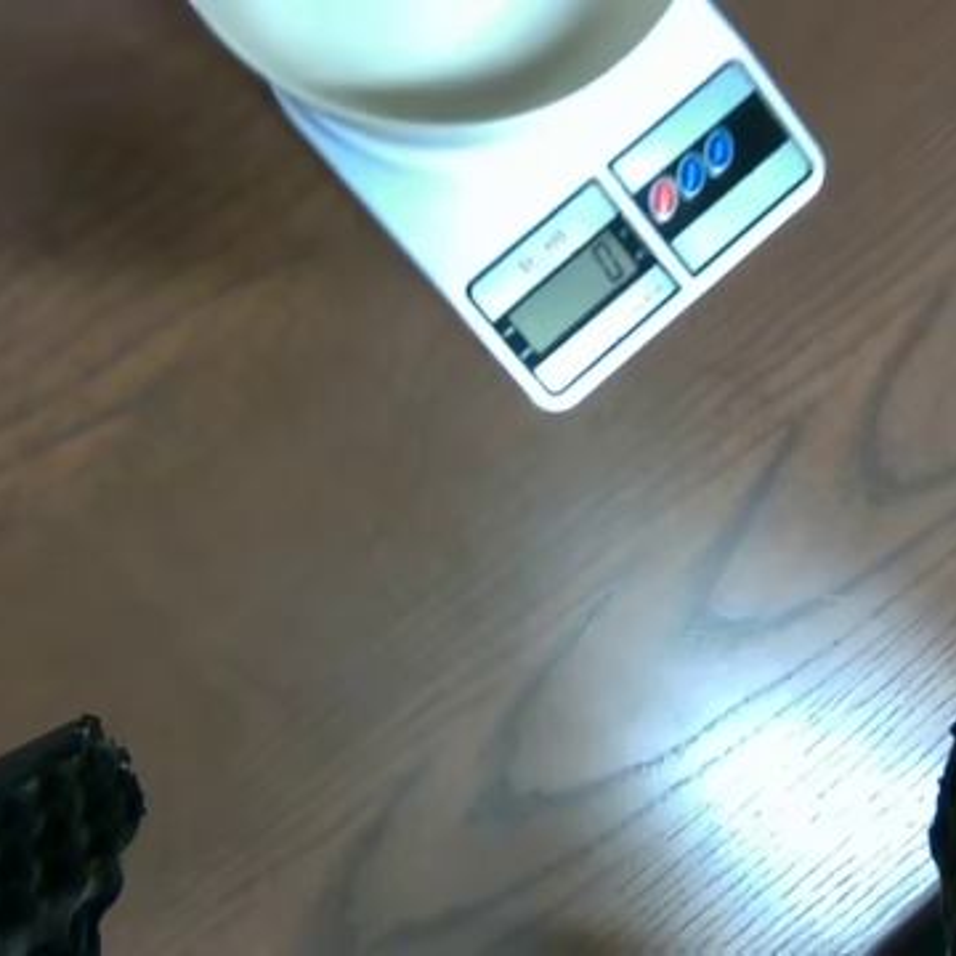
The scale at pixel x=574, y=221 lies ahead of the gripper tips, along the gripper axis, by 0.271m.
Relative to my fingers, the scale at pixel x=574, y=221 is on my right.
